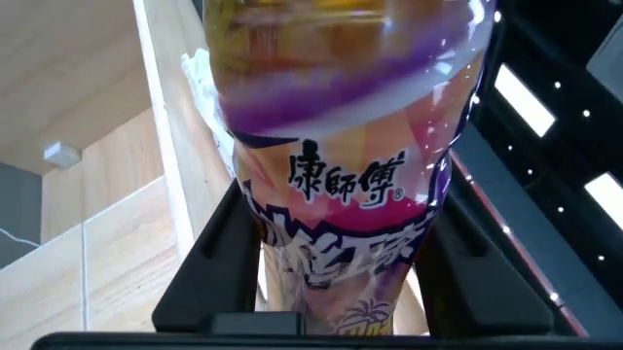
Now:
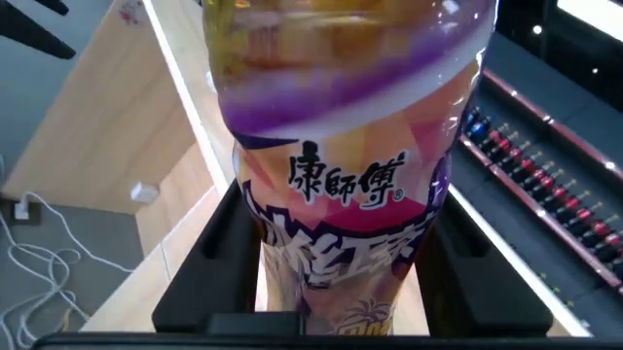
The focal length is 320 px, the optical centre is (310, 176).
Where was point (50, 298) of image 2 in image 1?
out of view
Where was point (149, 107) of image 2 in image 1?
[95, 64]
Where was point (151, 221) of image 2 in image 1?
[63, 187]
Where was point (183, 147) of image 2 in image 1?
[123, 117]
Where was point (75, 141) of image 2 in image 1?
out of view
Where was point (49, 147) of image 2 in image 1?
out of view
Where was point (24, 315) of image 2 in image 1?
out of view
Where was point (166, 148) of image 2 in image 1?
[103, 113]
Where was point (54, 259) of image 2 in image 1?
out of view
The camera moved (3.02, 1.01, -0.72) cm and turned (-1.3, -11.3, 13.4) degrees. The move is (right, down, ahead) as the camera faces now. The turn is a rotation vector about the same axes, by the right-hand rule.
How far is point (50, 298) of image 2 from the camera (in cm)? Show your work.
Same point in image 1: out of view, so can't triangulate
Estimated depth ≈ 109.0 cm
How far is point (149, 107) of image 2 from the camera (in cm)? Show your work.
Same point in image 1: (95, 64)
Lens distortion: small
Corrected for the turn = (95, 64) rotated by (1.3, 11.3, -13.4) degrees = (157, 109)
Parallax in x = 157 - 149 = 8 px, too small to triangulate
Estimated depth ≈ 118.6 cm
